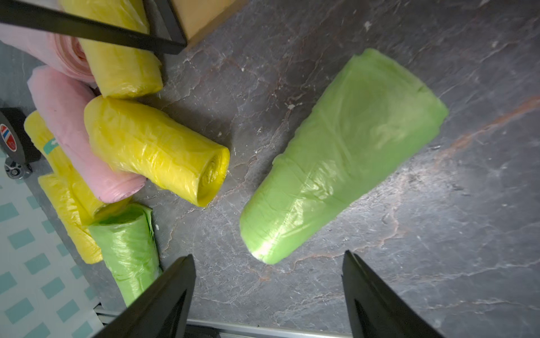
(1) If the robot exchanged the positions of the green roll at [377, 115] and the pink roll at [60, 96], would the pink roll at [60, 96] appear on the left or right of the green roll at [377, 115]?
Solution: Right
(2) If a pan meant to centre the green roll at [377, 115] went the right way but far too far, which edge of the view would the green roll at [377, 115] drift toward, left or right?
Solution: Left
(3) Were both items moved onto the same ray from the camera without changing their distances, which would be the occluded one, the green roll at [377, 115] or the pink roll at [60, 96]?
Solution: The pink roll
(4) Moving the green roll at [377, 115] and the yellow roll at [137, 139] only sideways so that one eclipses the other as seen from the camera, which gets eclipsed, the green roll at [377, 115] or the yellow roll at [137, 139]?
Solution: The yellow roll
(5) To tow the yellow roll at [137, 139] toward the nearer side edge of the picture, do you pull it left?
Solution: Yes
